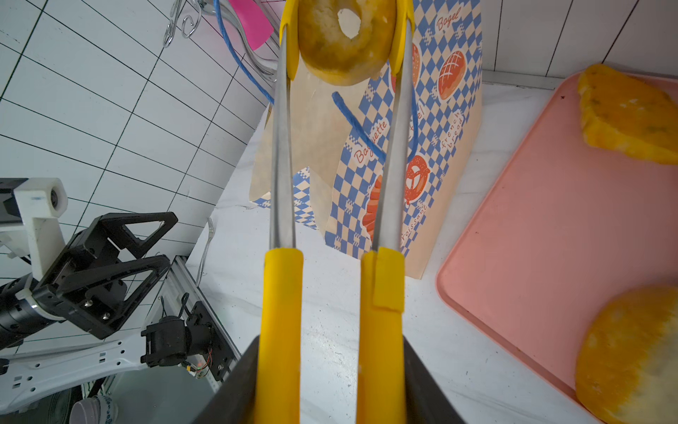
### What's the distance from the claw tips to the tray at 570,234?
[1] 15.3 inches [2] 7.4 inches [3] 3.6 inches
[1]

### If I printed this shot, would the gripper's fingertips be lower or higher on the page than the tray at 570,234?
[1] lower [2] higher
[1]

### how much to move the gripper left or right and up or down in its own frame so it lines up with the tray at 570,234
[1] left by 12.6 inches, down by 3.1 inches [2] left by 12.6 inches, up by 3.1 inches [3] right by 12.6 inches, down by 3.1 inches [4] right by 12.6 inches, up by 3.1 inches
[3]

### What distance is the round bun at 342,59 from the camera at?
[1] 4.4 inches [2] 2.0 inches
[1]

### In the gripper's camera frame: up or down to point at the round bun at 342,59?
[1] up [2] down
[1]

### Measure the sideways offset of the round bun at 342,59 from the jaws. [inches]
right by 0.2 inches

